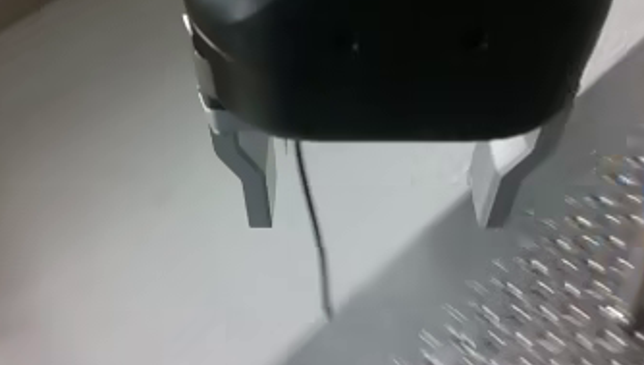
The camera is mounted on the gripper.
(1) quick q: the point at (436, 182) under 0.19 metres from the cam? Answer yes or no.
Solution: no
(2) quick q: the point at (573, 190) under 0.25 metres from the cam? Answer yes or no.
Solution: no
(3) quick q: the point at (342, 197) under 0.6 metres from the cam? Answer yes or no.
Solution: yes
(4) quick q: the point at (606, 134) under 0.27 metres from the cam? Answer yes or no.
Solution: no
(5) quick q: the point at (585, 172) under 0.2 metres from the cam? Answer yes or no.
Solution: no
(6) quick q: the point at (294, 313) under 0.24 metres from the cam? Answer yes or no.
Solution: no
